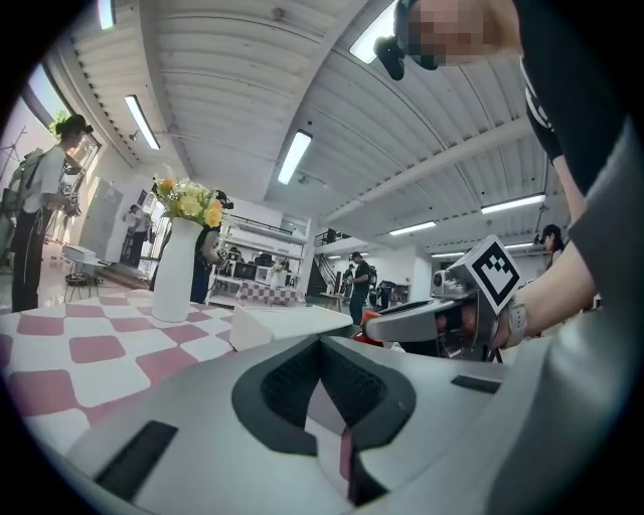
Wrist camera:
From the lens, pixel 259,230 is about 3.39 metres away.
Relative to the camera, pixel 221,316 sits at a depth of 0.39 metres.
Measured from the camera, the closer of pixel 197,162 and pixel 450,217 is pixel 197,162.
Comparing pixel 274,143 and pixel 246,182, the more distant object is pixel 246,182.
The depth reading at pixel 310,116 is 1.54 metres.
